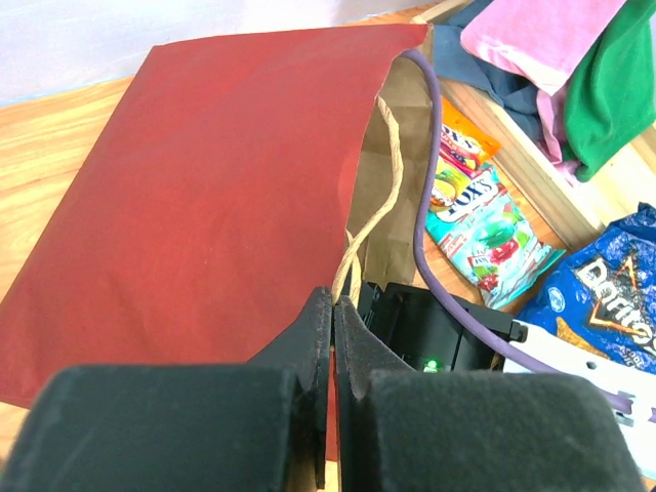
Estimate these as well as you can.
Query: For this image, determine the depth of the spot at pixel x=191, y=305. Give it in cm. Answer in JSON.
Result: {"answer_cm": 21.6}
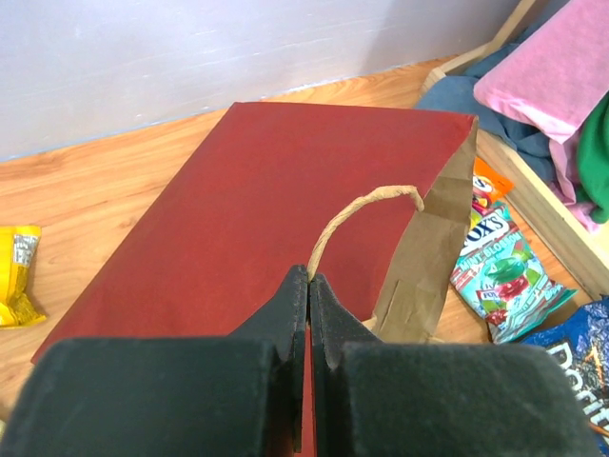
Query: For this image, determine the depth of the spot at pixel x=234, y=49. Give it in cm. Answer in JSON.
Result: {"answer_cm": 44.6}
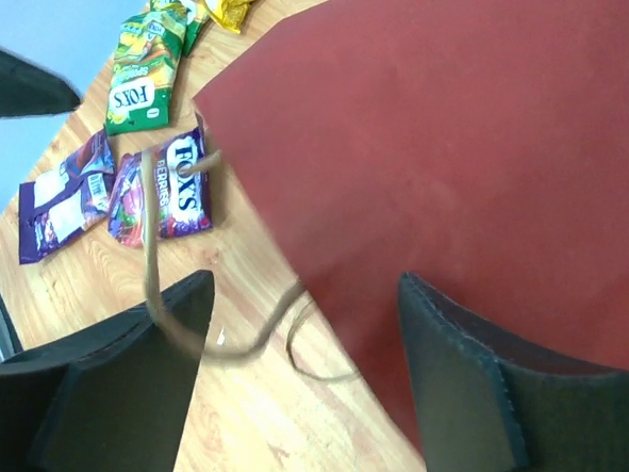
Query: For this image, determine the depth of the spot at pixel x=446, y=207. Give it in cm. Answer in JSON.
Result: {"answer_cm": 15.4}
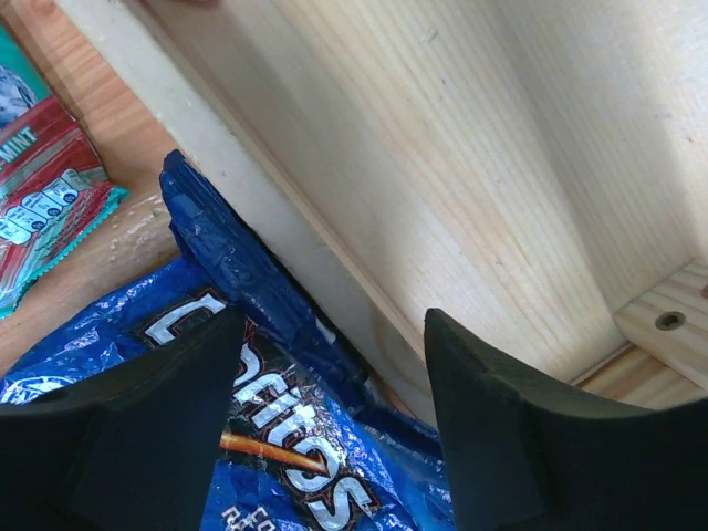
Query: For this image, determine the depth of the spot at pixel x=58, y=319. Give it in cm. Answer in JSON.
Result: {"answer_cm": 20.0}
